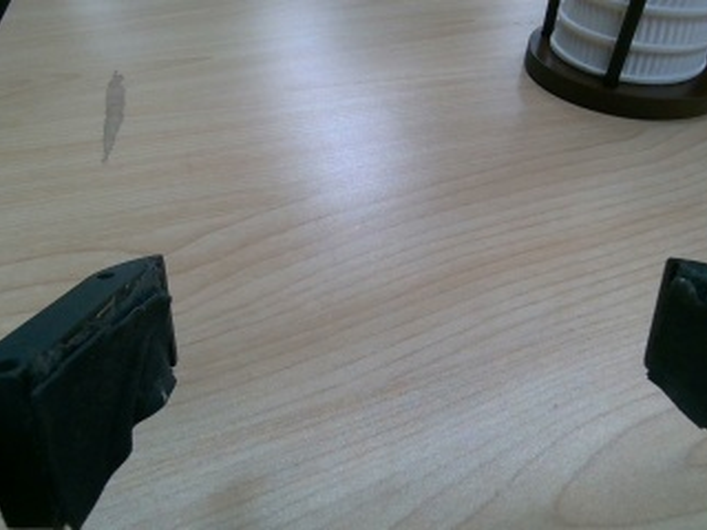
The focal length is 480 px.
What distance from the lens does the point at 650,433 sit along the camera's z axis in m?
0.12

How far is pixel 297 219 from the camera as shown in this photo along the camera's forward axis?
180mm

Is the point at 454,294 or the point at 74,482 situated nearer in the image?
the point at 74,482

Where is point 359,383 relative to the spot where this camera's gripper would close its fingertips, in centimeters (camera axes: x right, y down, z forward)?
(-1.0, 2.6, 2.0)

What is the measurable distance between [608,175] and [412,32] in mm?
171

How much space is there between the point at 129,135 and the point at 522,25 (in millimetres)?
259

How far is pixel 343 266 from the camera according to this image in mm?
163

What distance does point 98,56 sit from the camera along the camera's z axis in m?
0.28

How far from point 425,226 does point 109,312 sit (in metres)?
0.13

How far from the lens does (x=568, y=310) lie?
150mm

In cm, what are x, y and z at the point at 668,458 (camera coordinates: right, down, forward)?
(7.8, 4.8, 11.8)

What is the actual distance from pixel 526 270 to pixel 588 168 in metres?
0.07

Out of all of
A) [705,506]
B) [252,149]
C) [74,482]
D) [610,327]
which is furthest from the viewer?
[252,149]

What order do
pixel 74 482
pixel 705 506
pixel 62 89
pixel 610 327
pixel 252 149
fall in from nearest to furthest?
pixel 74 482 → pixel 705 506 → pixel 610 327 → pixel 252 149 → pixel 62 89

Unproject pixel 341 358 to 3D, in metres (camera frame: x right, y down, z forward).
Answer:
(-0.003, 0.027, 0.138)

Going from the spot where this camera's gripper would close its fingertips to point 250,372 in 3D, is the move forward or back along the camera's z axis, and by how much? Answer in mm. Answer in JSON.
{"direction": "forward", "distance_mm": 23}

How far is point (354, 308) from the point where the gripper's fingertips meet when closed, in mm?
41

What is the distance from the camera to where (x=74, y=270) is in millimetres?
162

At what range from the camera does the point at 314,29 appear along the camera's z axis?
310mm

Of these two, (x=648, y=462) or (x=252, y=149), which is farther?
(x=252, y=149)

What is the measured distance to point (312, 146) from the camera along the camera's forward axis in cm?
21.5

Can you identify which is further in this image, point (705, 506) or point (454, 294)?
point (454, 294)

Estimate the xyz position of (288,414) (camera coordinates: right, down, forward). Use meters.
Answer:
(-0.017, 0.039, 0.126)

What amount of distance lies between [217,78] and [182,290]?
15.4 centimetres

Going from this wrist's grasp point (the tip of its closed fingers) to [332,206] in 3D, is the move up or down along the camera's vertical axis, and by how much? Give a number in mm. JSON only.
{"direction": "up", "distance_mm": 29}

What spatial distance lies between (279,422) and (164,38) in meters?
0.27

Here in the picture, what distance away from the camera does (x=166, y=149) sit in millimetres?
213
